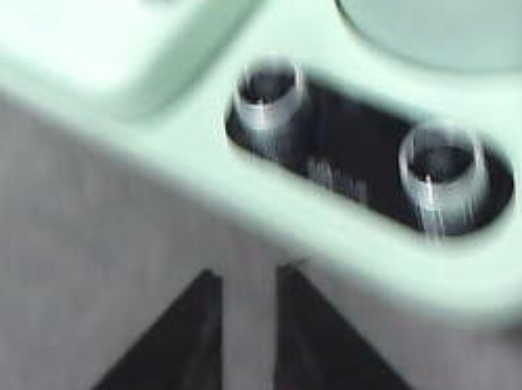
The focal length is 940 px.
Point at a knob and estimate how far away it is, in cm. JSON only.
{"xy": [443, 161], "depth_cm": 36.3}
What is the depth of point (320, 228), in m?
0.38
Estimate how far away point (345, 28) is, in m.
0.44
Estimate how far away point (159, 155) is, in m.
0.43
